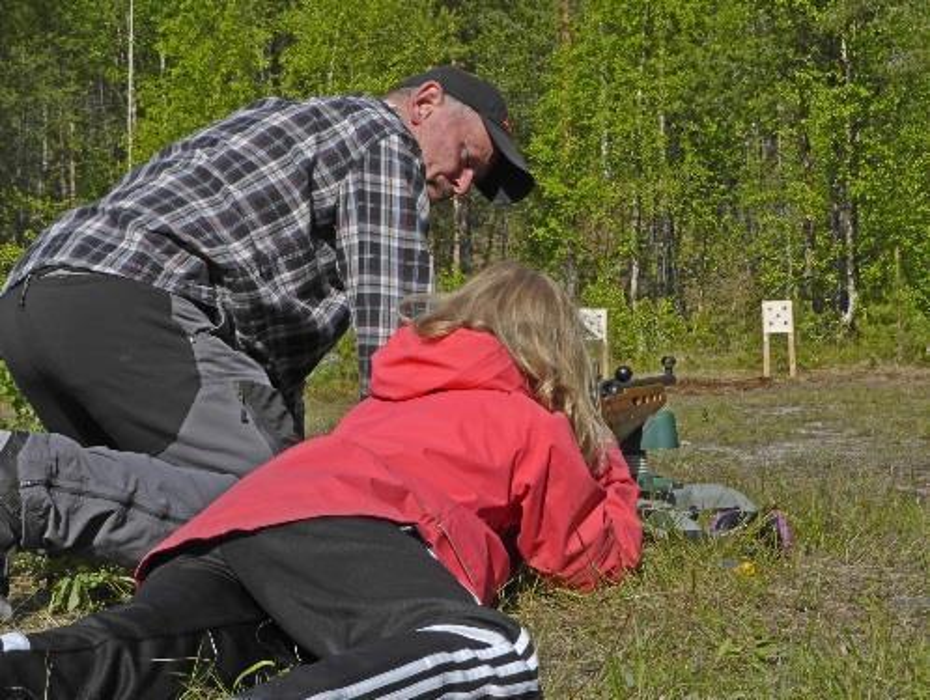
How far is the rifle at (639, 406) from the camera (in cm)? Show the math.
Opposite edges: (626, 365), (626, 457)
True size: about 28.3 cm
Size in the image = 457 - 365 = 92 px
Focal length: about 1450 px
Distance = focal length * true size / size in the image = 1450 * 28.3 / 92 = 446.0 cm
